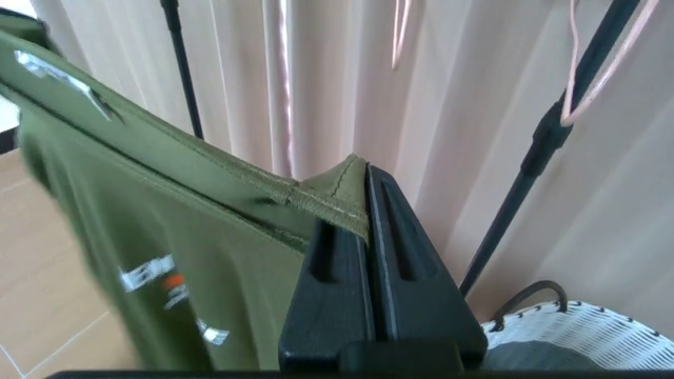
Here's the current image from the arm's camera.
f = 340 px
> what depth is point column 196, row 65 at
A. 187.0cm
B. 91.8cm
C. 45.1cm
B.
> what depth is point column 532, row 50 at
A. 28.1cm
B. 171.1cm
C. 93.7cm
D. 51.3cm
D.
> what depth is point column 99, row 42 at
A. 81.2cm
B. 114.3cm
B.
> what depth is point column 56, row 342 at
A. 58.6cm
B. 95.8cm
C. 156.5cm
B.
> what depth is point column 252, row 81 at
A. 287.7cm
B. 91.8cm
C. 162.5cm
B.
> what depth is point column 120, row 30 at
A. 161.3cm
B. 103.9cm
B.
